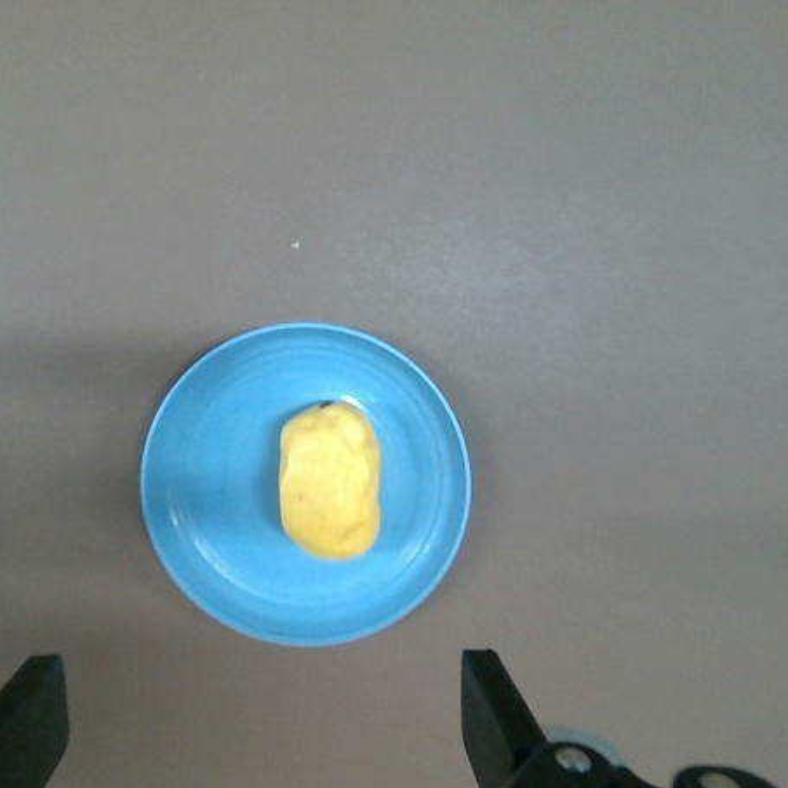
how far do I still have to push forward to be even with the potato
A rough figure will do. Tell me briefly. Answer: Something like 0.21 meters.
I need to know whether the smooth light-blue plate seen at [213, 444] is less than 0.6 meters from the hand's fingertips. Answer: yep
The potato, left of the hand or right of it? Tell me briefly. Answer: I'm going with right.
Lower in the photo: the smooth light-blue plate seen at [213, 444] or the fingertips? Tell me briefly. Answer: In the photo, the fingertips appear lower than the smooth light-blue plate seen at [213, 444].
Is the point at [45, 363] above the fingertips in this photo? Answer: Yep.
